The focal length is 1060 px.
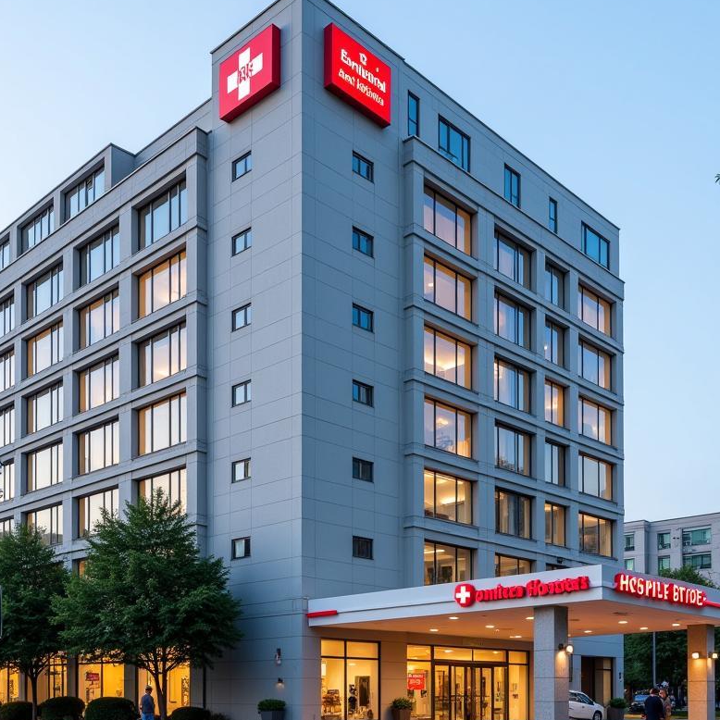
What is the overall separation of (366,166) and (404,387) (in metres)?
9.86

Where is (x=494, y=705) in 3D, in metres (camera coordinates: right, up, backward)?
(6.43, -16.50, -50.08)

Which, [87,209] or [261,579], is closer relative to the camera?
[261,579]

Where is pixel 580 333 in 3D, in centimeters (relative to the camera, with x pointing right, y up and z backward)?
(1271, 151, -6124)

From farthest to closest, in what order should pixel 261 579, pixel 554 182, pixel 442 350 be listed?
pixel 554 182
pixel 442 350
pixel 261 579

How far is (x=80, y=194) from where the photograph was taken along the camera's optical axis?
59277 mm

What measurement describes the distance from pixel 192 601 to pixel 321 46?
23.5m

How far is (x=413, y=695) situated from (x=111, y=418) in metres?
20.0

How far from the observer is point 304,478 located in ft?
133

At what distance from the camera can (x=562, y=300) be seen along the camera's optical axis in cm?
6058

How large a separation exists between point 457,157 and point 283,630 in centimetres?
2547

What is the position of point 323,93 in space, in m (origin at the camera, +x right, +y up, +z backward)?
(-1.54, 11.15, -44.92)

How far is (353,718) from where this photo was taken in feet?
136

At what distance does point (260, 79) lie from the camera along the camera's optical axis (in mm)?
45176

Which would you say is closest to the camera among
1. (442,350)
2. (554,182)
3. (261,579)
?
(261,579)

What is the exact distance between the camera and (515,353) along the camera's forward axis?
2147 inches

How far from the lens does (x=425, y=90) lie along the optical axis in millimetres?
51690

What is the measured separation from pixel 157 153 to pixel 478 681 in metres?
31.0

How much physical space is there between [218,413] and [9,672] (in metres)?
23.8

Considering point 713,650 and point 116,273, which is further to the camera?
point 116,273

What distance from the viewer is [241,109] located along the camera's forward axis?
4632 cm

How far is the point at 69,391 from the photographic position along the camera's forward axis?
2191 inches
